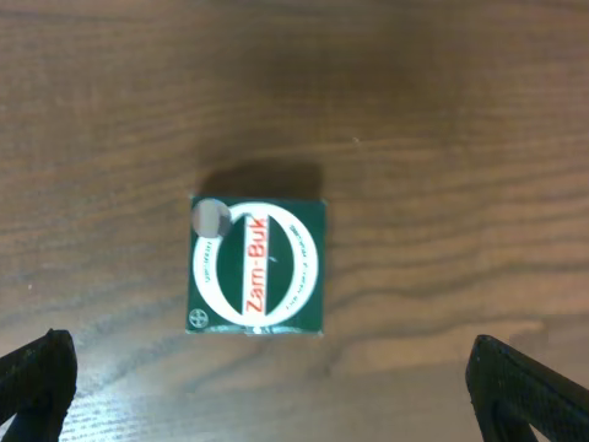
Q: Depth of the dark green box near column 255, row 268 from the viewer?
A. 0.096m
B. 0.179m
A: B
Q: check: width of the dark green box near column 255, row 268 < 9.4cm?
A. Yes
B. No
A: A
